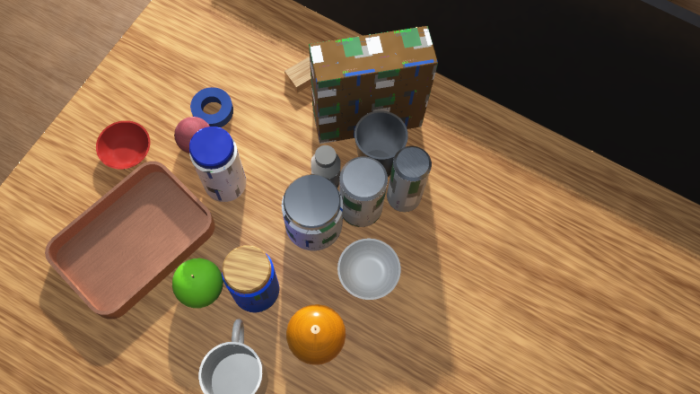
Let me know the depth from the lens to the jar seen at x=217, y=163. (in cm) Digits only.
95.6
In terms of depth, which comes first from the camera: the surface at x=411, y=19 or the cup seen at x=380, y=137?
cup seen at x=380, y=137
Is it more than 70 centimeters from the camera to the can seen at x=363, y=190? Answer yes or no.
yes
